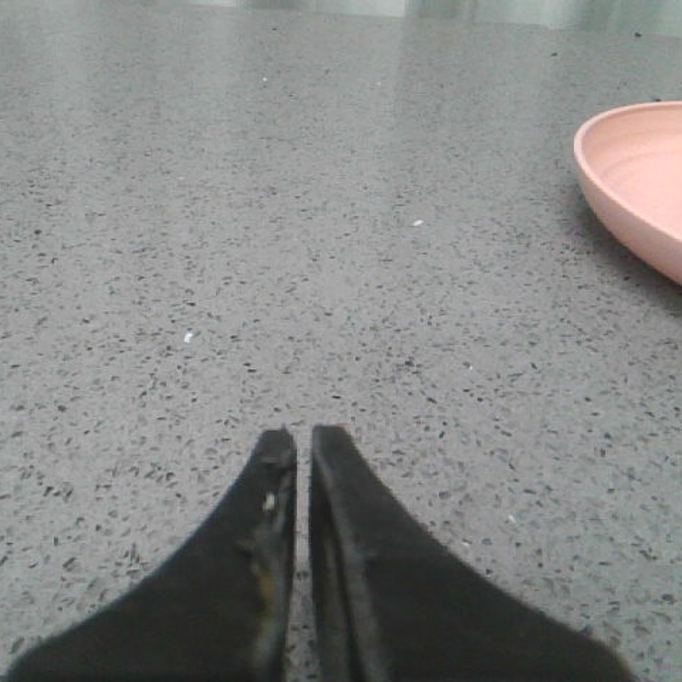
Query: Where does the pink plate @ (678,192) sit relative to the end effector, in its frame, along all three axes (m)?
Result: right 0.172, up 0.011, forward 0.216
